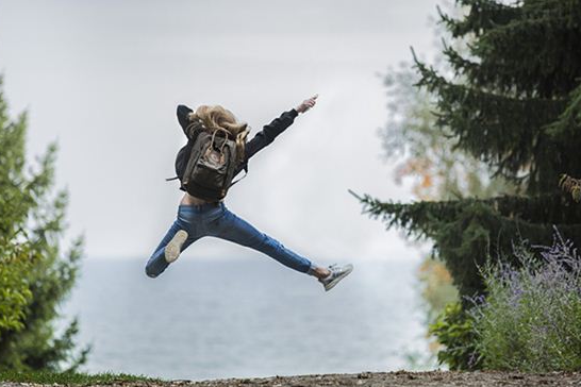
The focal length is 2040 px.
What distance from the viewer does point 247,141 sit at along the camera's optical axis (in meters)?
15.7

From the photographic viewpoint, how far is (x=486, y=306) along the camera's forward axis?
2158 cm

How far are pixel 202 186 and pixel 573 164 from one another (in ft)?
31.8

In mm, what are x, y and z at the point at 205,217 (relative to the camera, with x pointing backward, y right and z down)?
(-15452, -640, 181)

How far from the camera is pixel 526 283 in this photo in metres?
18.8

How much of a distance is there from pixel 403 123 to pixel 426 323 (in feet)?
21.0

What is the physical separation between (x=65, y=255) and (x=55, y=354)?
1.79m

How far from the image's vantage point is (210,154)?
15195 mm

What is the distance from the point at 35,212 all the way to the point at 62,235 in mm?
741

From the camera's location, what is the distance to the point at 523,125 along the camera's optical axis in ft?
78.6

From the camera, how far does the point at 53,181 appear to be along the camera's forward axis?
3568 cm

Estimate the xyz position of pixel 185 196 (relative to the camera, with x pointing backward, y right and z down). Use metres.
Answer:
(-15.64, -0.80, 0.02)

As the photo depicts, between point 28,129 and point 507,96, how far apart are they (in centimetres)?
1466

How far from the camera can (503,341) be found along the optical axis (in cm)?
1952

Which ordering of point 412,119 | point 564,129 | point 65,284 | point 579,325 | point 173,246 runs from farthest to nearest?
point 412,119, point 65,284, point 564,129, point 579,325, point 173,246

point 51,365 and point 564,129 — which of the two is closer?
point 564,129

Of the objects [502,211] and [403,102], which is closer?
[502,211]

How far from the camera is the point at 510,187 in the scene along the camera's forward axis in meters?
39.3

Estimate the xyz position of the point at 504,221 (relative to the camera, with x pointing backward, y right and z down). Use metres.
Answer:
(-22.99, 2.41, 0.32)

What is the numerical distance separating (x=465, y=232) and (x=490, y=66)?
112 inches

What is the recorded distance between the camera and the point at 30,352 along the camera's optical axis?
36431 mm

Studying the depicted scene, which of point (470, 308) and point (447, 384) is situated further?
point (470, 308)

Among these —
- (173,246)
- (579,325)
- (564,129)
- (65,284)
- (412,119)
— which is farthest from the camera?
(412,119)
